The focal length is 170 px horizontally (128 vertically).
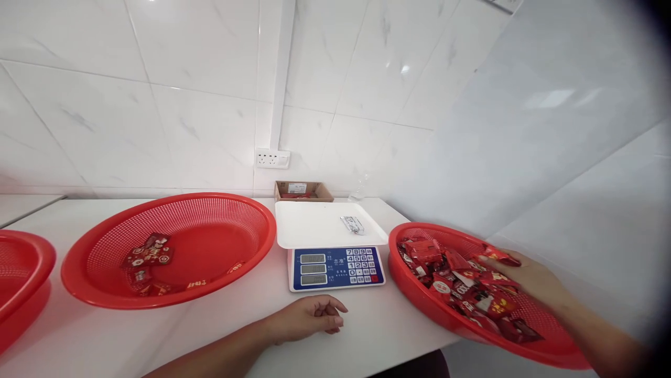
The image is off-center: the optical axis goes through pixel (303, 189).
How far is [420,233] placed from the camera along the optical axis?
1.731 ft

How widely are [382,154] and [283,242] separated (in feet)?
2.03

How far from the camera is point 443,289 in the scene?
0.38m

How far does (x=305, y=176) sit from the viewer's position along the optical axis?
0.69m

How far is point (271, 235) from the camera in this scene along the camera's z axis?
0.37m

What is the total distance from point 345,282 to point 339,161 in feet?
1.75

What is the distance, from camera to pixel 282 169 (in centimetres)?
63.5

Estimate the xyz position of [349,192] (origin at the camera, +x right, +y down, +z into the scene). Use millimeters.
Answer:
(211, 17, 762)

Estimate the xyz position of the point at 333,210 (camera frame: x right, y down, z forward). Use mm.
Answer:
(92, 88, 526)

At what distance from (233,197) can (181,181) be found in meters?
0.26

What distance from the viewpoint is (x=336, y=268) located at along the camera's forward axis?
15.26 inches

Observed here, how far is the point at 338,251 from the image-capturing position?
1.335 ft

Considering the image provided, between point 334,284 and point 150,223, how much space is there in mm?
506

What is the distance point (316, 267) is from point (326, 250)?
0.05m

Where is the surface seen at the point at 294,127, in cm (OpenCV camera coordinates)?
(-3.3, -27.5, 55.1)

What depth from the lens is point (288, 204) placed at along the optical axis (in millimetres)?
523

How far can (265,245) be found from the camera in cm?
34.0

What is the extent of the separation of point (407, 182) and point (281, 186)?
0.56 metres
